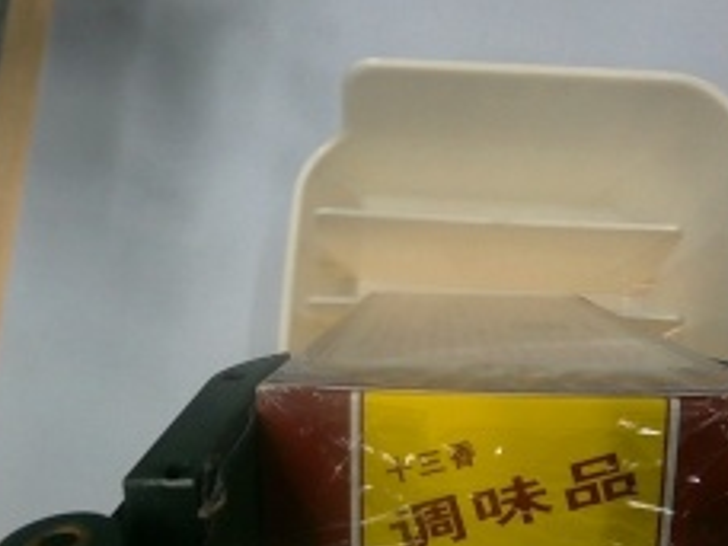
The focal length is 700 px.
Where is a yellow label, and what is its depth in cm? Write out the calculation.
Location: (512, 480)
Opposite edges: (360, 481), (661, 487)
Size in the image = sqrt((661 - 360)^2 + (487 - 481)^2) = 301 px
True size ≈ 3.5 cm
Distance from the camera = focal length * true size / size in the image = 700 * 3.5 / 301 = 8.1 cm
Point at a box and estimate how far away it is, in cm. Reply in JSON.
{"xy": [502, 435], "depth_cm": 7.9}
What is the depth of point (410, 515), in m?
0.082
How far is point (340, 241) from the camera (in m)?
0.251
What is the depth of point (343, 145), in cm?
24.6
